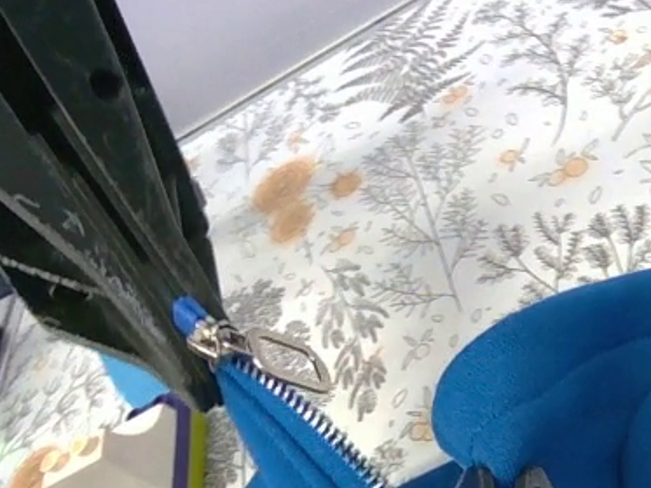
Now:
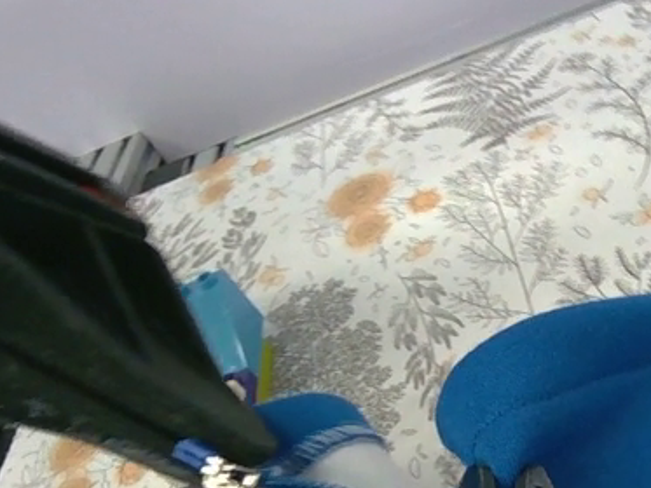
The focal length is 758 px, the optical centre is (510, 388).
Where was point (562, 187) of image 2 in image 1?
[479, 152]
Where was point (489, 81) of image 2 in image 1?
[403, 44]
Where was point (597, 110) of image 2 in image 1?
[512, 63]
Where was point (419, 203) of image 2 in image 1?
[340, 187]
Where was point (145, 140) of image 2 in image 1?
hidden
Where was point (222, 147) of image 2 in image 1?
hidden
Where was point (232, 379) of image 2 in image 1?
[162, 400]
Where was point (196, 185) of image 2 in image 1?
hidden
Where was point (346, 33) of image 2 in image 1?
[260, 12]
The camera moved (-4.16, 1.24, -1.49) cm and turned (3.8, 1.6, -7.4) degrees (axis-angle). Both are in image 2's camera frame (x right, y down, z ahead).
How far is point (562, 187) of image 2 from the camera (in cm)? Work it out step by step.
Same point in image 1: (479, 152)
Lens distortion: small
Without the rotation = (479, 152) rotated by (-3.8, -1.6, 7.4) degrees = (486, 202)
Disparity in x = 486 - 562 = -76 px
Pixels from centre = 486 - 510 = -24 px
Depth = (focal length · move right - pixels from centre · move ahead) / disparity = (758 · (-4.16) - (-24) · (-1.49)) / (-76) = (-3153.28 - 35.76) / (-76) = -3189.04 / (-76) = 42.0 cm
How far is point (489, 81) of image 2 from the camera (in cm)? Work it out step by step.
Same point in image 1: (403, 44)
Lens distortion: small
Without the rotation = (403, 44) rotated by (-3.8, -1.6, 7.4) degrees = (426, 90)
Disparity in x = 426 - 489 = -63 px
Pixels from centre = 426 - 510 = -84 px
Depth = (focal length · move right - pixels from centre · move ahead) / disparity = (758 · (-4.16) - (-84) · (-1.49)) / (-63) = (-3153.28 - 125.16) / (-63) = -3278.44 / (-63) = 52.0 cm
